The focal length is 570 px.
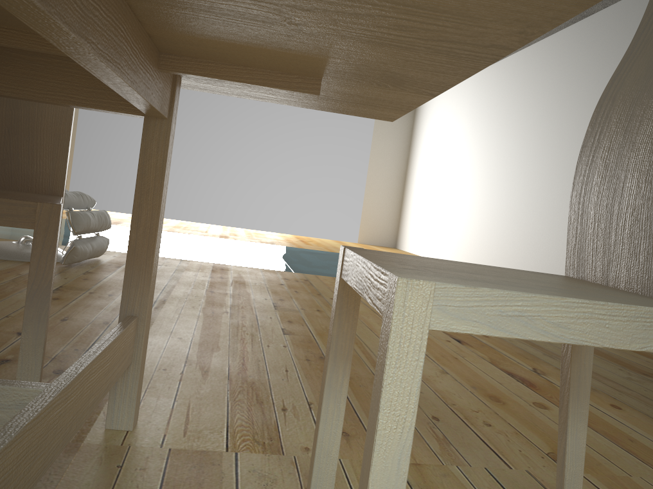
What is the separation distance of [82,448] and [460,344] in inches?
68.1

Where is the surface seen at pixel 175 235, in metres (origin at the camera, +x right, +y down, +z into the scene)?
(-1.60, -0.10, 6.03)

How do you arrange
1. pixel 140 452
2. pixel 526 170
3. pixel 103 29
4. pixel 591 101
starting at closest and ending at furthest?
1. pixel 103 29
2. pixel 140 452
3. pixel 591 101
4. pixel 526 170

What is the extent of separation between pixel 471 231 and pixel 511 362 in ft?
15.1

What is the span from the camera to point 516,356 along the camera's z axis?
2.36 metres

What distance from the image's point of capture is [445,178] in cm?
771

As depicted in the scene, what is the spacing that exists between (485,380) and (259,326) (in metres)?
0.87

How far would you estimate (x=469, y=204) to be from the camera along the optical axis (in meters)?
6.83

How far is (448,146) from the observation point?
7.71 meters

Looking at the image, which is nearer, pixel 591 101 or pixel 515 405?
pixel 515 405

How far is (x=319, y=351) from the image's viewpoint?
1.99m

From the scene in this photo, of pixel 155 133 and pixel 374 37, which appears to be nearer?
pixel 374 37

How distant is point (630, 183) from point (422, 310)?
1.50 ft

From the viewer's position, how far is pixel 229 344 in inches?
75.8

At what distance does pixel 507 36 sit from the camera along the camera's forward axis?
644 millimetres

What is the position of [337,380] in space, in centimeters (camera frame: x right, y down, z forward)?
(2, 22, 95)

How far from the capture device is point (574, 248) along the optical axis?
97 cm

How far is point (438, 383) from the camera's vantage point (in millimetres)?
1806

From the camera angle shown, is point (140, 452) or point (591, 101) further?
point (591, 101)

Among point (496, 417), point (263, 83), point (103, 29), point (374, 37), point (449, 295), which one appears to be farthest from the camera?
point (496, 417)

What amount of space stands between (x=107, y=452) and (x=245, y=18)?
2.65ft

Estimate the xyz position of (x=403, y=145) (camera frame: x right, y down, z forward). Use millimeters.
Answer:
(1286, -1650, 9418)

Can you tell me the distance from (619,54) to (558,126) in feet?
2.81
